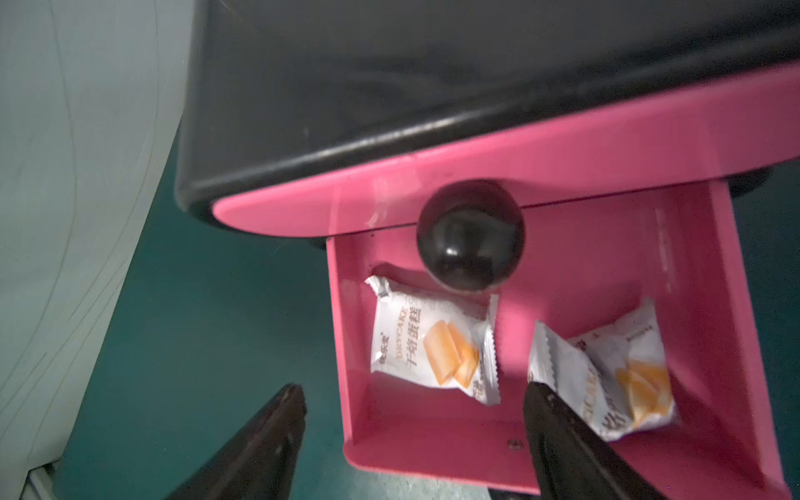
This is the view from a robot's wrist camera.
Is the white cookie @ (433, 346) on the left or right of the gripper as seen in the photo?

right

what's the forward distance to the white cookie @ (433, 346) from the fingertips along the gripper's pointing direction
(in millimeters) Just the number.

44

